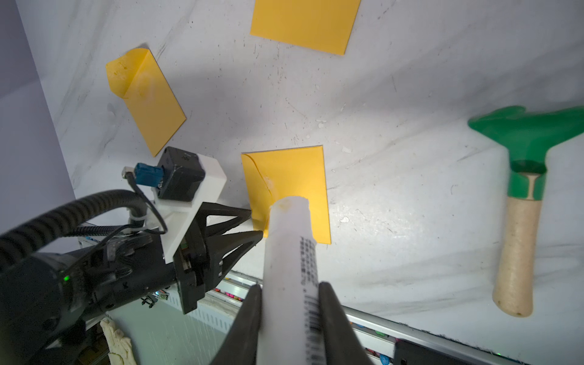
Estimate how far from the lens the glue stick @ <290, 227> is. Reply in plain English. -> Looking through the camera, the glue stick @ <290, 227> is about 99mm away.
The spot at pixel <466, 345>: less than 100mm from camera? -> No
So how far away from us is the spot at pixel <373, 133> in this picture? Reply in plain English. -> Relative to the camera, the spot at pixel <373, 133> sits at a depth of 199mm.
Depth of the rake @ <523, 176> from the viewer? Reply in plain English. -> Looking through the camera, the rake @ <523, 176> is about 148mm away.
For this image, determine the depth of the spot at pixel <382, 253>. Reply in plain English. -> Seen from the camera, the spot at pixel <382, 253> lies at a depth of 222mm.
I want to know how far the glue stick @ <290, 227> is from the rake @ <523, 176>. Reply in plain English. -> Between the glue stick @ <290, 227> and the rake @ <523, 176>, the distance is 178mm.
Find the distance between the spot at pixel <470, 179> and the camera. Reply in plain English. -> Seen from the camera, the spot at pixel <470, 179> lies at a depth of 175mm.
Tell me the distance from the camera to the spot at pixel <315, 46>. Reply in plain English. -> The estimated depth of the spot at pixel <315, 46> from the camera is 203mm.
